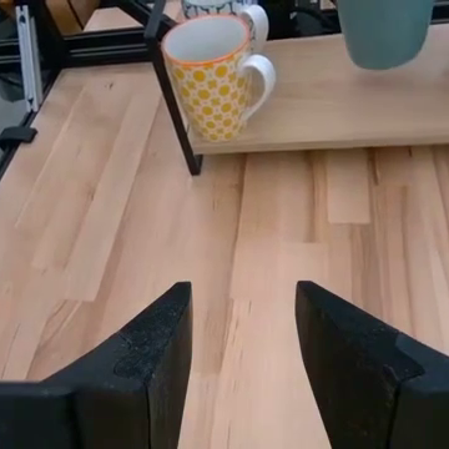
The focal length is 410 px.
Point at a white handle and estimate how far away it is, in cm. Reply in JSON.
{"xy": [256, 62], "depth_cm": 36.9}
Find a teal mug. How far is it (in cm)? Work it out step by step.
Position in the image: (383, 24)
Edges: (344, 34), (425, 34)
Size in pixels = 425 − 344 = 81 px
Actual size ≈ 7.7 cm
Distance = focal length × actual size ÷ size in pixels = 410 × 7.7 ÷ 81 = 39.0 cm
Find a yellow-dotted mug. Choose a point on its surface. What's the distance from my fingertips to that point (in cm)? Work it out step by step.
Where the fingertips would meet: pixel (249, 296), depth ≈ 10.9 cm
Yellow-dotted mug: pixel (206, 45), depth ≈ 39.9 cm
Ahead = object depth − fingertip depth = 39.9 − 10.9 = 29.0 cm
Right of the fingertips ≈ -1.4 cm
Down from the fingertips ≈ -19.7 cm
Distance = √(ahead² + right² + down²) = √(29.0² + (-1.4)² + (-19.7)²) = 35.1 cm
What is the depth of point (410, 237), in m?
0.397
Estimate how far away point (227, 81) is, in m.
0.378
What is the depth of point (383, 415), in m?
0.063
